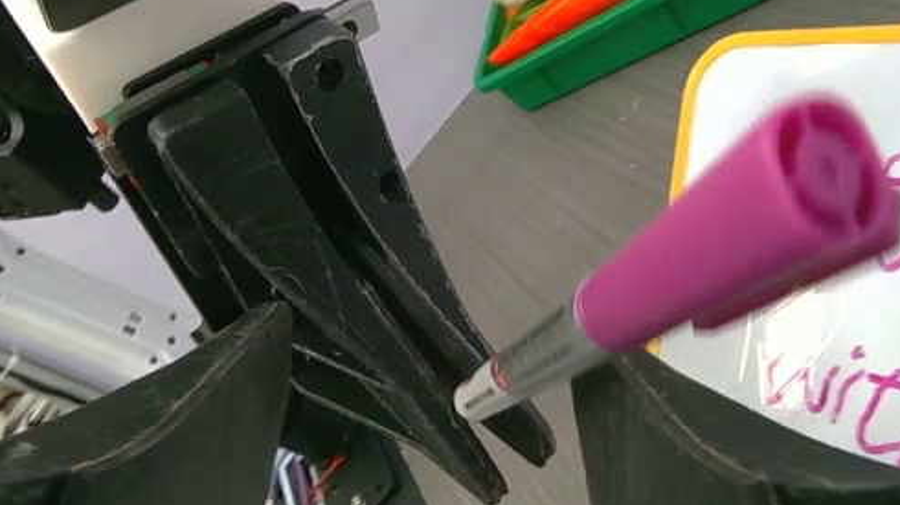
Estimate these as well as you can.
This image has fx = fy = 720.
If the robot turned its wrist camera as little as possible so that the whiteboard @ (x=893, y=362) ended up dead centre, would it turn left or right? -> Right
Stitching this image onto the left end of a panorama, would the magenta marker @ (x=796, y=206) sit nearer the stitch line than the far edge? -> Yes
